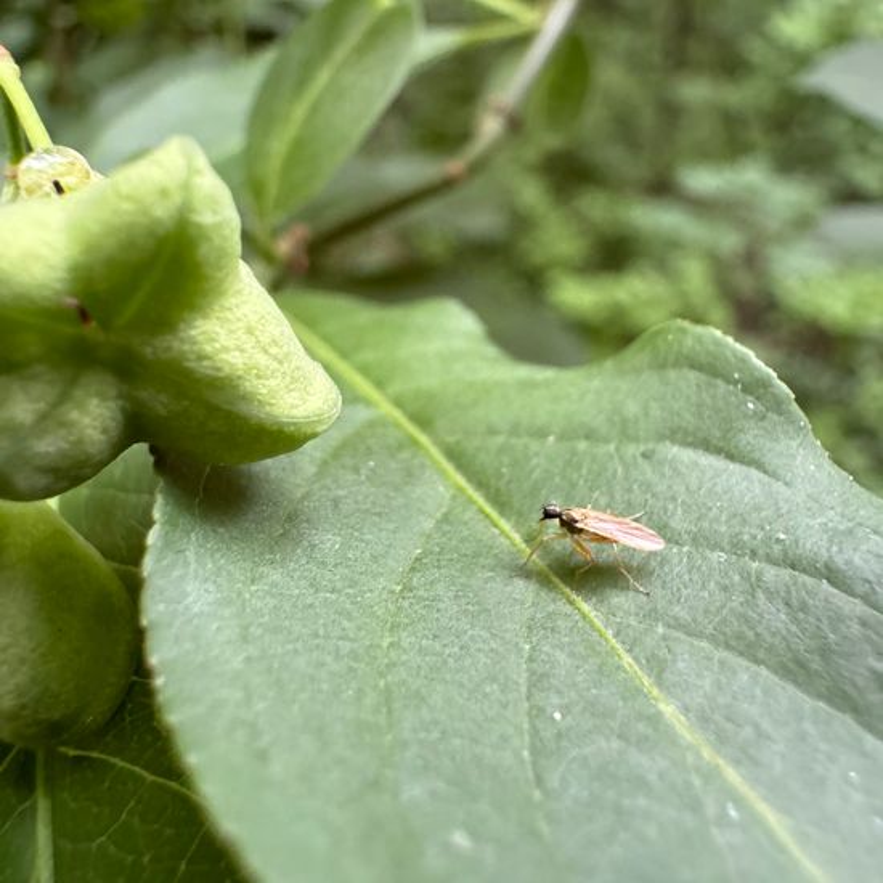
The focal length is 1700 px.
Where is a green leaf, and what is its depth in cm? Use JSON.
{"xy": [175, 106], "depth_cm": 14.8}
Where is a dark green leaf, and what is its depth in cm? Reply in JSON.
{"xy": [562, 87], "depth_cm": 18.7}
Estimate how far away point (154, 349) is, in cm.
7.7
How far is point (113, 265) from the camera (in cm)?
7.4
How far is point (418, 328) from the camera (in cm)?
11.5
